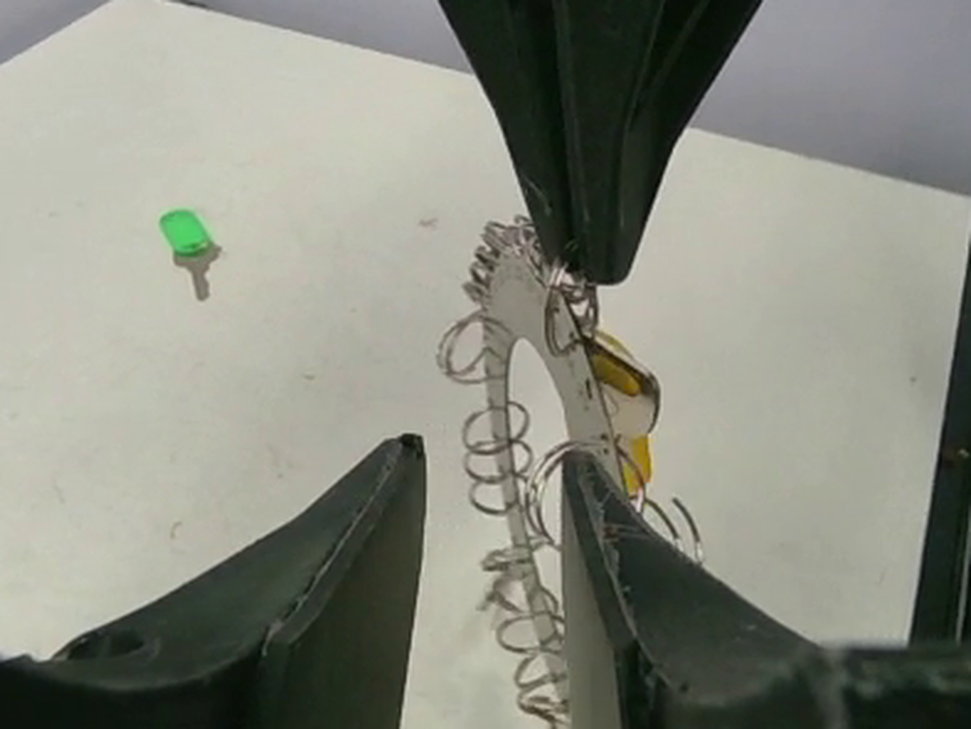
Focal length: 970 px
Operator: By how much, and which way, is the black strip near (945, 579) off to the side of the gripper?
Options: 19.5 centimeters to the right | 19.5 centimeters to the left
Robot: 19.5 centimeters to the right
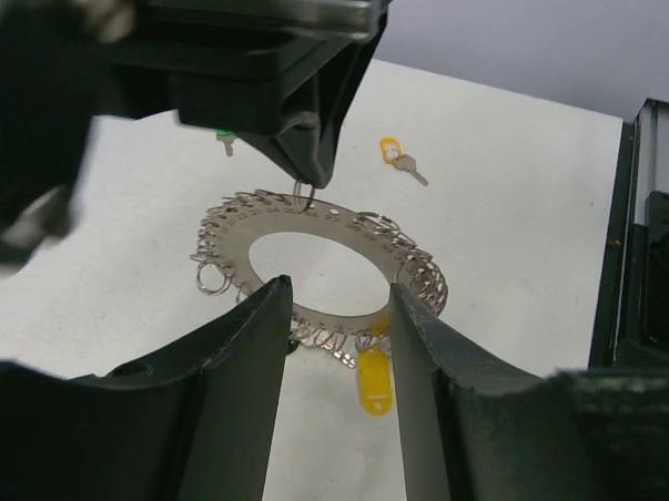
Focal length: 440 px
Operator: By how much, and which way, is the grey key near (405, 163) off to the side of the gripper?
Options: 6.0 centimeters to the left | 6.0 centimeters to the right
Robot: 6.0 centimeters to the right
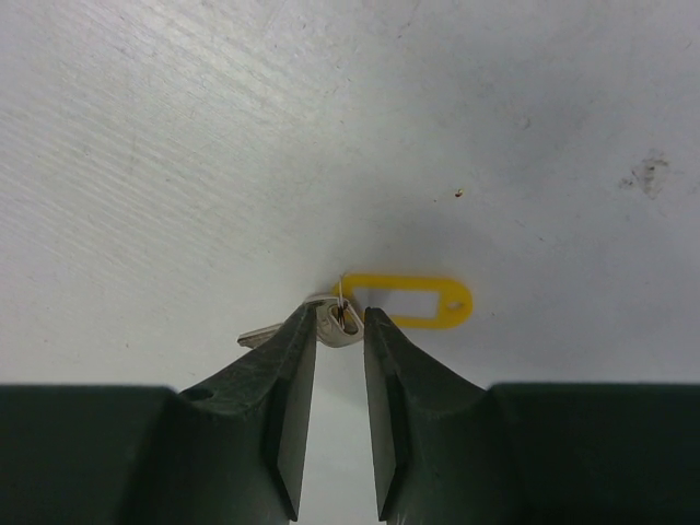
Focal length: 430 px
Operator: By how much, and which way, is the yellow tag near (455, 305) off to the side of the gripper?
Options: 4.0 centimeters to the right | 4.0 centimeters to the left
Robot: 4.0 centimeters to the right
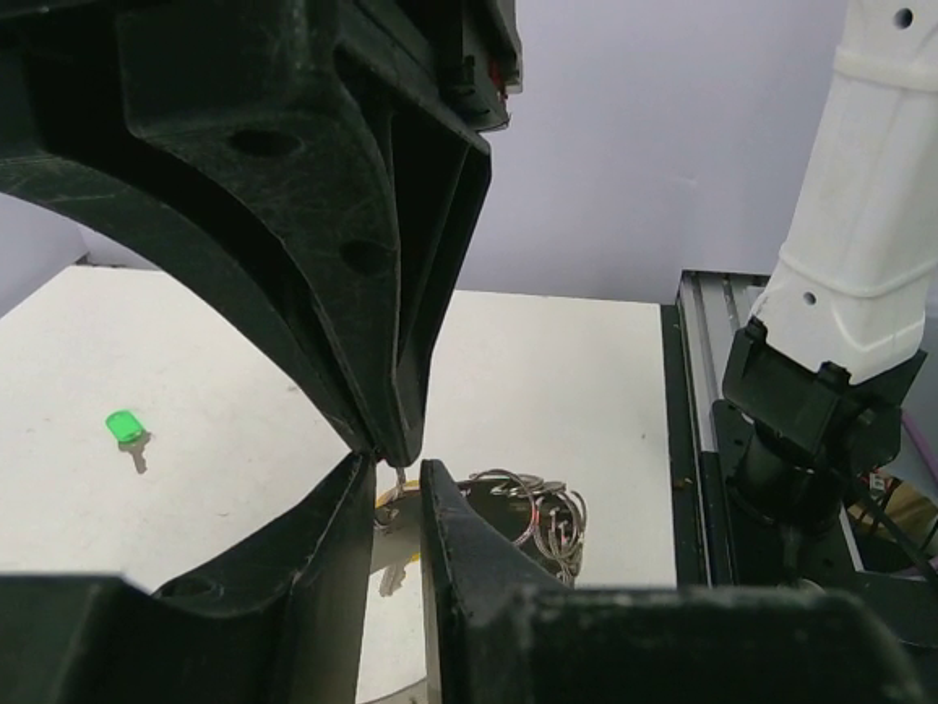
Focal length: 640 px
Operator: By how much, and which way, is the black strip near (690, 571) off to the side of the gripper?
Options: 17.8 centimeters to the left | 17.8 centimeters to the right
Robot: 17.8 centimeters to the right
